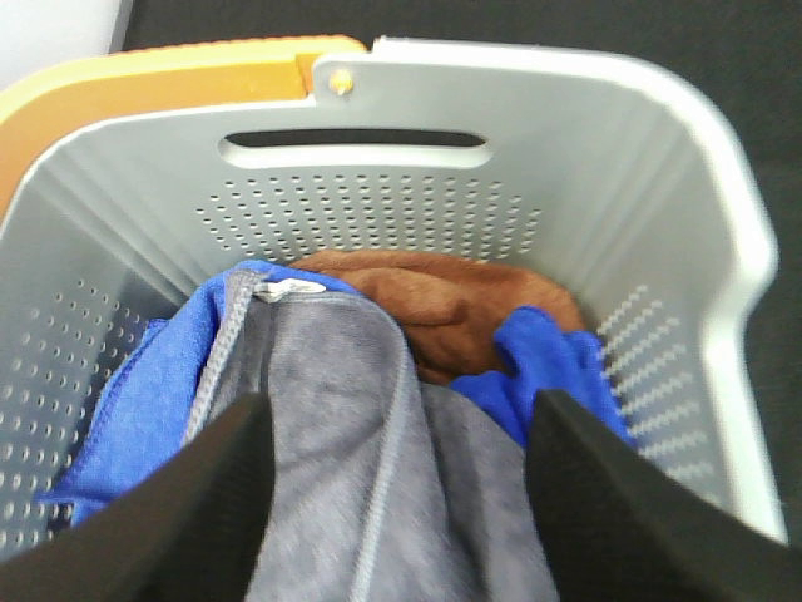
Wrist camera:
Does the blue cloth at (137, 388) appear to the left or to the right of the towel at (328, 375) in the frame?
left
In the photo, compared with the brown cloth at (440, 294), is the grey basket at (602, 163) down or up?
up
To get to the brown cloth at (440, 294) in this view, which way must the grey basket at (602, 163) slide, left or right?
left
Down or up: in the picture, where is the blue cloth at (137, 388) compared with the brown cloth at (440, 294)?
down
Within the camera frame, is the grey basket at (602, 163) situated up or down from the towel at (328, 375)?
up
